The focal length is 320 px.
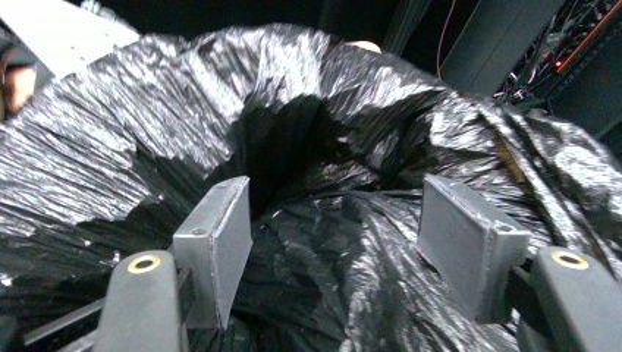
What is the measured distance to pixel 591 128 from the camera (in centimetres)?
143.6

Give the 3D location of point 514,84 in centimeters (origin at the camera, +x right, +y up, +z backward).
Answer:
(104.3, 46.9, -162.1)

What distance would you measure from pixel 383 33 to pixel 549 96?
1023 mm

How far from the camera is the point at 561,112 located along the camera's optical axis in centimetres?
165.9

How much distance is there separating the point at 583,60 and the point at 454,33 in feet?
2.343

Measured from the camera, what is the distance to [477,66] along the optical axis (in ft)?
4.955

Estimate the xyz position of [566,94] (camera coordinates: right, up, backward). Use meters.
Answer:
(1.347, 0.427, -1.660)

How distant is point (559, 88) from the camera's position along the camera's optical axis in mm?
1708

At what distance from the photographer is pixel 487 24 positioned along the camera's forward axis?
1.393 m

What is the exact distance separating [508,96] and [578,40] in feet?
1.336

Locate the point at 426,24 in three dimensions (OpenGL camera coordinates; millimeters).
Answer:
(561, 735, -1536)

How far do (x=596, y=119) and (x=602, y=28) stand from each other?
468 mm

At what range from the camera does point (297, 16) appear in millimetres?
1372

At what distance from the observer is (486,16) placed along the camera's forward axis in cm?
138.5

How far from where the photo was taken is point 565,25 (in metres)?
1.552

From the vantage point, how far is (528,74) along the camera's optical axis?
162.8cm

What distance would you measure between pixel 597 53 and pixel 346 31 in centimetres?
122.4
